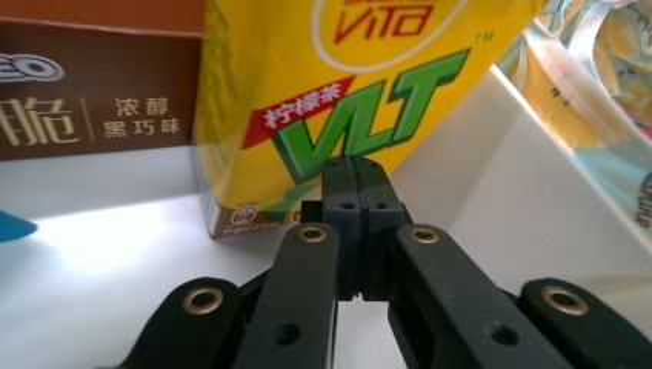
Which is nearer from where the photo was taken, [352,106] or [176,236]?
[352,106]

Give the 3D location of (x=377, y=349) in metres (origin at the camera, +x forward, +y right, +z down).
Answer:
(0.119, 0.018, 0.059)

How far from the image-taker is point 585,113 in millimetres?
81

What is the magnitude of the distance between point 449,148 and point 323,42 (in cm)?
6.5

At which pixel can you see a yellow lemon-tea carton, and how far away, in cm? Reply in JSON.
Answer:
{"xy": [331, 85], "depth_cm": 7.3}

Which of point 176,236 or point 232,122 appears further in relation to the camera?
point 176,236

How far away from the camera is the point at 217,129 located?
90mm

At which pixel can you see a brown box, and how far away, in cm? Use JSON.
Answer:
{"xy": [100, 99], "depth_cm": 10.0}

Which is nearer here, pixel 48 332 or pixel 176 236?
pixel 48 332

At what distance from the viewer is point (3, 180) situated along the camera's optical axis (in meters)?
0.104

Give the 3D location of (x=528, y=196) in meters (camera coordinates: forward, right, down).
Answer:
(0.091, 0.056, 0.003)

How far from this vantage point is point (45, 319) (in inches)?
3.58

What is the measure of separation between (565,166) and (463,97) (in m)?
0.035

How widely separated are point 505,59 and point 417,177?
1.84 inches

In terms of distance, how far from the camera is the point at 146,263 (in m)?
0.107

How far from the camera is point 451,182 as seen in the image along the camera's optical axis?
0.364 ft

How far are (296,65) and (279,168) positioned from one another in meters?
0.035

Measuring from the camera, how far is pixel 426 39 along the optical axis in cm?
7.2

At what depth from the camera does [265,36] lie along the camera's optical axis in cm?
6.0
